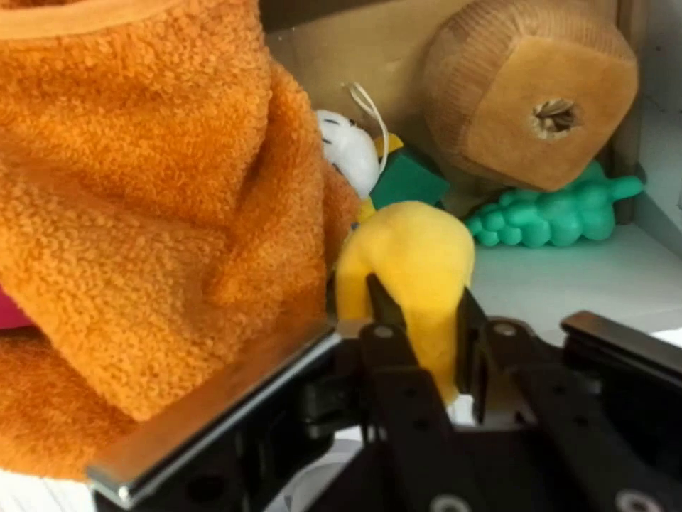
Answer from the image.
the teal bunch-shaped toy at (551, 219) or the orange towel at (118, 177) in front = orange towel
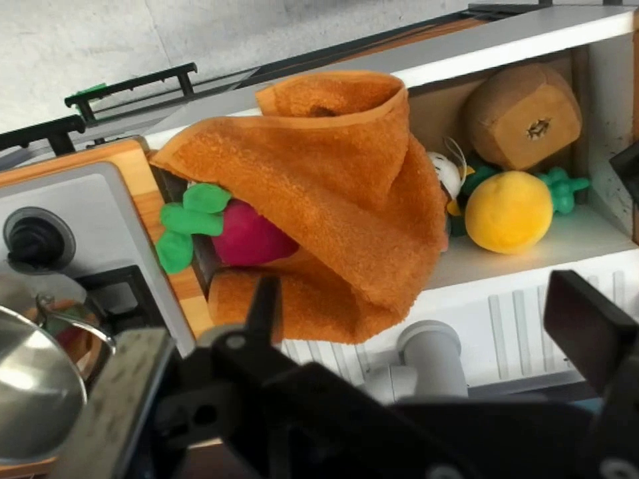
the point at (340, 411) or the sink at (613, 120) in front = point at (340, 411)
